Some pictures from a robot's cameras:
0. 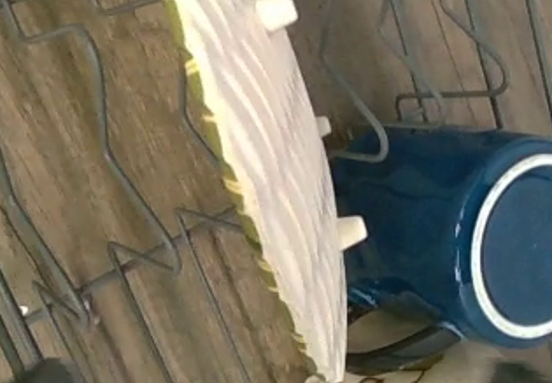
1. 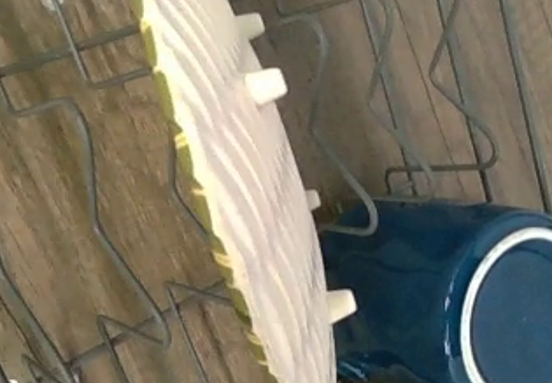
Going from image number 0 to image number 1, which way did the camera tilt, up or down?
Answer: up
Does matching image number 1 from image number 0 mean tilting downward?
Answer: no
